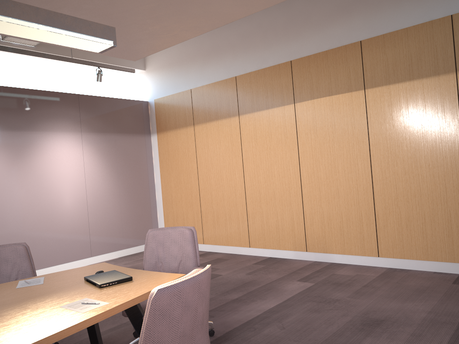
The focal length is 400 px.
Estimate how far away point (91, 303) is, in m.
2.216
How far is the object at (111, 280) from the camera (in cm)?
273.0
